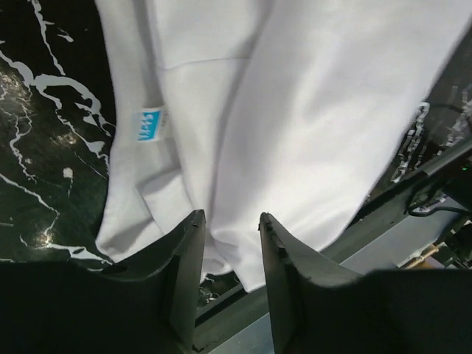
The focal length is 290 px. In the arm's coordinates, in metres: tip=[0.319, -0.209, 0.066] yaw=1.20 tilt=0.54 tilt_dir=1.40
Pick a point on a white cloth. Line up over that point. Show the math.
White cloth: at (292, 97)
Where the gripper would land: (199, 170)
Offset right in the image ≈ 0.042 m
Offset up in the image ≈ 0.049 m
Image right, in the arm's axes = (cos(yaw), sin(yaw)) = (cos(1.20), sin(1.20)) = (0.362, 0.932)
Image up, in the arm's axes = (-sin(yaw), cos(yaw)) = (-0.932, 0.362)
Move = offset right · image right + offset up · image up = 0.042 · (0.362, 0.932) + 0.049 · (-0.932, 0.362) = (-0.030, 0.057) m
Target = tip + move = (0.319, -0.209) + (-0.030, 0.057) = (0.289, -0.152) m
Length of the move = √((-0.030)² + 0.057²) = 0.064 m
Lined up before moving (within 0.02 m)? 0.064 ≥ 0.02, so no
